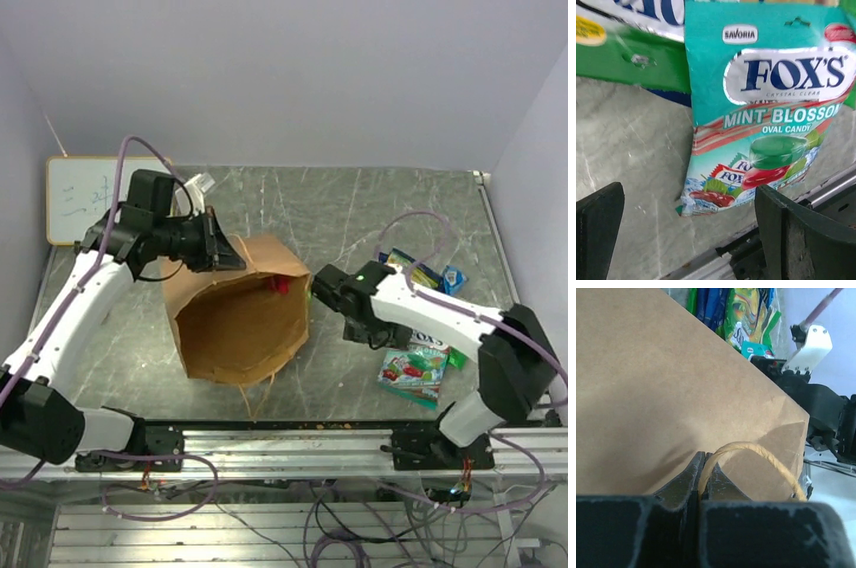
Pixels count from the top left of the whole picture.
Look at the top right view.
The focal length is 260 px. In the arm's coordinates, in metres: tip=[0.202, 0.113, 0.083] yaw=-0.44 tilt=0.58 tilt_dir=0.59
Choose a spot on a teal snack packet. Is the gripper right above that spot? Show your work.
Teal snack packet: at (768, 100)
Spot straight below the gripper: (666, 144)
Offset right in the image ≈ 0.059 m
Offset up in the image ≈ 0.042 m
Image right, in the arm's axes = (cos(yaw), sin(yaw)) = (cos(-0.44), sin(-0.44)) = (0.905, -0.426)
Image up, in the arm's axes = (-sin(yaw), cos(yaw)) = (0.426, 0.905)
Move = offset right × image right + offset up × image up = 0.059 × (0.905, -0.426) + 0.042 × (0.426, 0.905) = (0.071, 0.013) m
Target = tip + move = (0.202, 0.113) + (0.071, 0.013) = (0.273, 0.126) m
Distance to move = √(0.071² + 0.013²) = 0.072 m
Lined up (within 0.02 m)? 0.072 ≥ 0.02, so no
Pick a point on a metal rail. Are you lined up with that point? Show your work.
Metal rail: at (833, 191)
Spot straight below the gripper: (666, 144)
Offset right in the image ≈ 0.205 m
Offset up in the image ≈ -0.085 m
Image right, in the arm's axes = (cos(yaw), sin(yaw)) = (cos(-0.44), sin(-0.44)) = (0.905, -0.426)
Image up, in the arm's axes = (-sin(yaw), cos(yaw)) = (0.426, 0.905)
Move = offset right × image right + offset up × image up = 0.205 × (0.905, -0.426) + (-0.085) × (0.426, 0.905) = (0.149, -0.164) m
Target = tip + move = (0.202, 0.113) + (0.149, -0.164) = (0.351, -0.051) m
Distance to move = √(0.149² + (-0.164)²) = 0.222 m
Lined up (within 0.02 m)? 0.222 ≥ 0.02, so no
